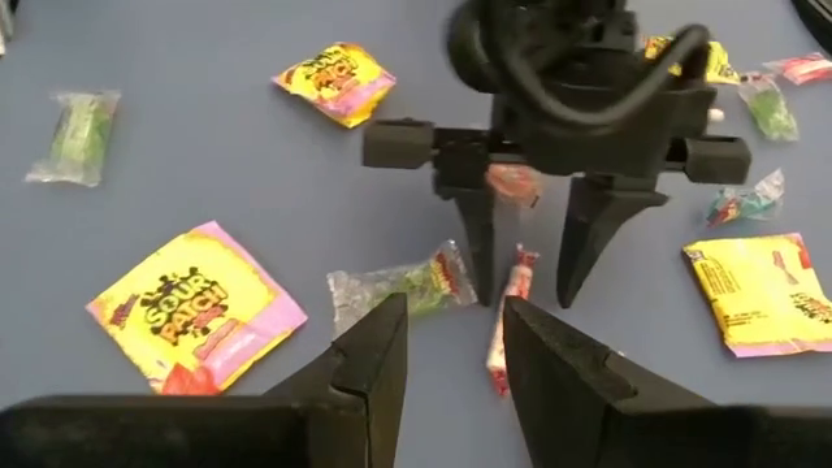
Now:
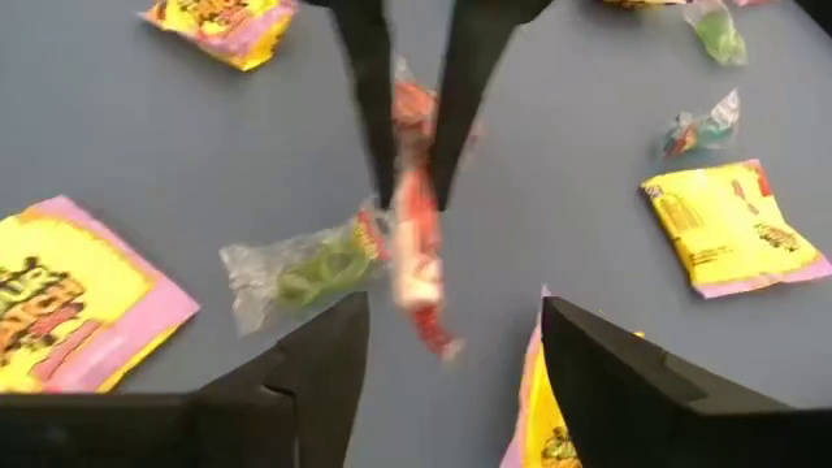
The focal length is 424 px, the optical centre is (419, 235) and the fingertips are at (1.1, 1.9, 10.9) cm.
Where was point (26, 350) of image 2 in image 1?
[191, 336]
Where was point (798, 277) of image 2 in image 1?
[828, 347]
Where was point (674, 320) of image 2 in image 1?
[706, 373]
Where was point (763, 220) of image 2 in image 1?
[801, 290]
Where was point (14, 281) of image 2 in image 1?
[183, 284]
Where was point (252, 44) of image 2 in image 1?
[357, 107]
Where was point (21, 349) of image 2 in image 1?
[187, 334]
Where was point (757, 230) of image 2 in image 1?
[793, 300]
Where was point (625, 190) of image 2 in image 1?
[669, 253]
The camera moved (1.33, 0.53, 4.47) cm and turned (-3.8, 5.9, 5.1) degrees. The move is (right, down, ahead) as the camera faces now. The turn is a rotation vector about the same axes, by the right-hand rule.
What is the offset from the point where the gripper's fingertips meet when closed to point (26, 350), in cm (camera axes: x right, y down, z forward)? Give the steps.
Match in image 1: (191, 336)
Lens distortion: small
Corrected for the turn = (191, 336) rotated by (3.8, -5.9, -5.1) degrees = (145, 335)
Shift in x = 145 - 26 = 119 px
Pixels from centre = 145 - 419 = -274 px
Depth = (focal length · move right - pixels from centre · move ahead) / shift = (424 · 1.33 - (-274) · 4.47) / 119 = (563.92 - (-1224.78)) / 119 = 1788.7 / 119 = 15.0 cm
Right of the camera ≈ -14.1 cm
Down from the camera ≈ 4.1 cm
From the fingertips = (right, down, depth) - fingertips = (-14.1, 4.1, 15.0) - (1.1, 1.9, 10.9) = (-15.2, 2.2, 4.1) cm
Between the fingers? no
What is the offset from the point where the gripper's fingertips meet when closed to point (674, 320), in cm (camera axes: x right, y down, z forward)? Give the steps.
Match in image 1: (706, 373)
Lens distortion: small
Corrected for the turn = (706, 373) rotated by (3.8, -5.9, -5.1) degrees = (651, 313)
Shift in x = 651 - 674 = -23 px
Pixels from centre = 651 - 419 = 232 px
Depth = (focal length · move right - pixels from centre · move ahead) / shift = (424 · 1.33 - 232 · 4.47) / (-23) = (563.92 - 1037.04) / (-23) = -473.12 / (-23) = 20.6 cm
Right of the camera ≈ 12.5 cm
Down from the camera ≈ 4.2 cm
From the fingertips = (right, down, depth) - fingertips = (12.5, 4.2, 20.6) - (1.1, 1.9, 10.9) = (11.4, 2.3, 9.7) cm
Between the fingers? no
